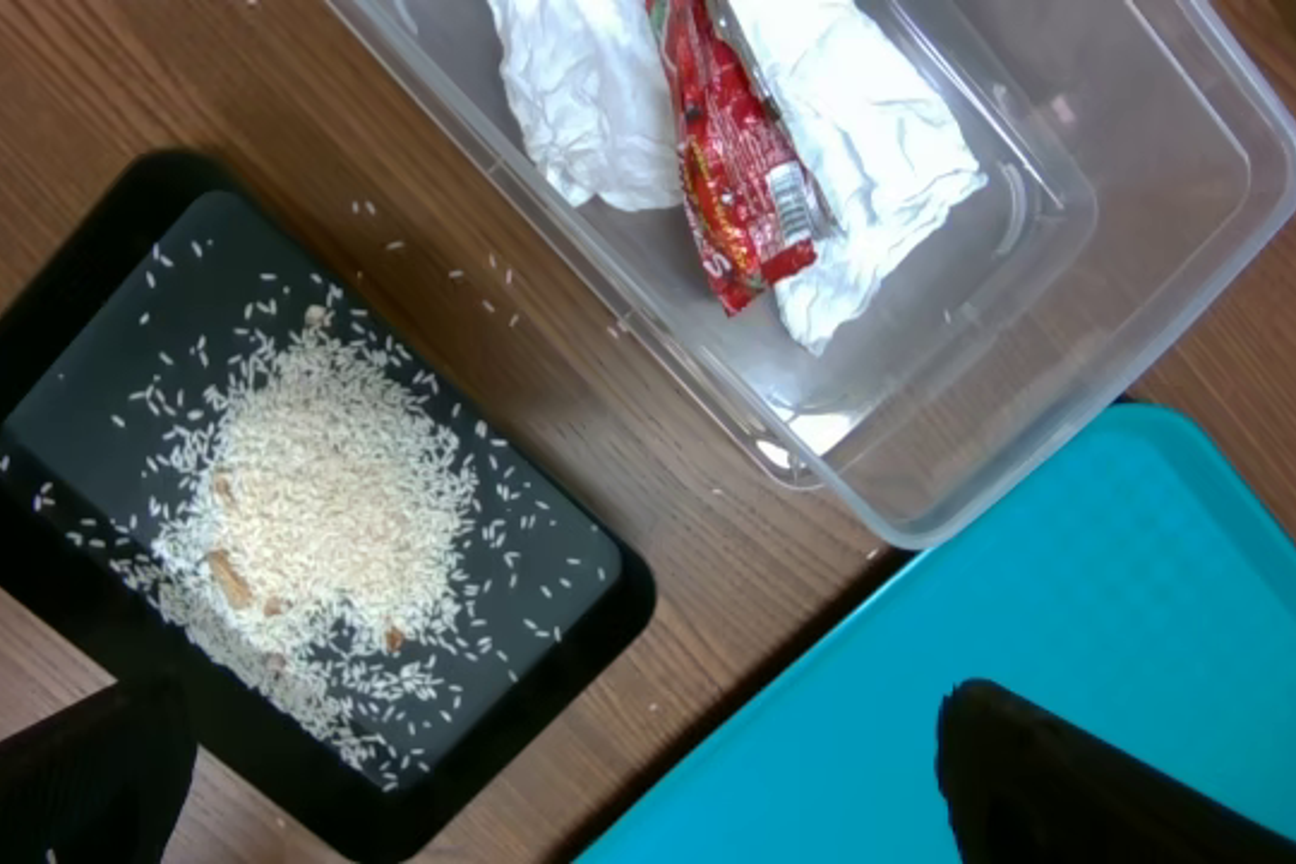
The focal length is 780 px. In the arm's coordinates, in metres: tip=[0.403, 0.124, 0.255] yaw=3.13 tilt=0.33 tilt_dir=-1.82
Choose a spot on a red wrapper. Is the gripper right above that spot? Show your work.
Red wrapper: at (752, 205)
Going straight down, the gripper lands at: (524, 428)
Error right in the image ≈ 0.092 m
Error up in the image ≈ 0.096 m
Image right, in the arm's axes = (cos(yaw), sin(yaw)) = (cos(3.13), sin(3.13)) = (-1.000, 0.012)
Image up, in the arm's axes = (-sin(yaw), cos(yaw)) = (-0.012, -1.000)
Move = error right × image right + error up × image up = 0.092 × (-1.000, 0.012) + 0.096 × (-0.012, -1.000) = (-0.093, -0.095) m
Goal = tip + move = (0.403, 0.124) + (-0.093, -0.095) = (0.310, 0.029) m
Distance to move = √((-0.093)² + (-0.095)²) = 0.133 m
Lined up (within 0.02 m)? 0.133 ≥ 0.02, so no
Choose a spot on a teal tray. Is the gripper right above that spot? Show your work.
Teal tray: at (1126, 596)
Going straight down, the gripper lands at: (524, 428)
Error right in the image ≈ 0.298 m
Error up in the image ≈ -0.083 m
Image right, in the arm's axes = (cos(yaw), sin(yaw)) = (cos(3.13), sin(3.13)) = (-1.000, 0.012)
Image up, in the arm's axes = (-sin(yaw), cos(yaw)) = (-0.012, -1.000)
Move = error right × image right + error up × image up = 0.298 × (-1.000, 0.012) + (-0.083) × (-0.012, -1.000) = (-0.297, 0.087) m
Goal = tip + move = (0.403, 0.124) + (-0.297, 0.087) = (0.106, 0.211) m
Distance to move = √((-0.297)² + 0.087²) = 0.309 m
Lined up (within 0.02 m)? 0.309 ≥ 0.02, so no
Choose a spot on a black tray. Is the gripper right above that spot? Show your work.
Black tray: at (10, 442)
Going straight down, the gripper lands at: (524, 428)
Error right in the image ≈ -0.227 m
Error up in the image ≈ -0.008 m
Image right, in the arm's axes = (cos(yaw), sin(yaw)) = (cos(3.13), sin(3.13)) = (-1.000, 0.012)
Image up, in the arm's axes = (-sin(yaw), cos(yaw)) = (-0.012, -1.000)
Move = error right × image right + error up × image up = -0.227 × (-1.000, 0.012) + (-0.008) × (-0.012, -1.000) = (0.227, 0.005) m
Goal = tip + move = (0.403, 0.124) + (0.227, 0.005) = (0.630, 0.129) m
Distance to move = √(0.227² + 0.005²) = 0.227 m
Lined up (within 0.02 m)? 0.227 ≥ 0.02, so no
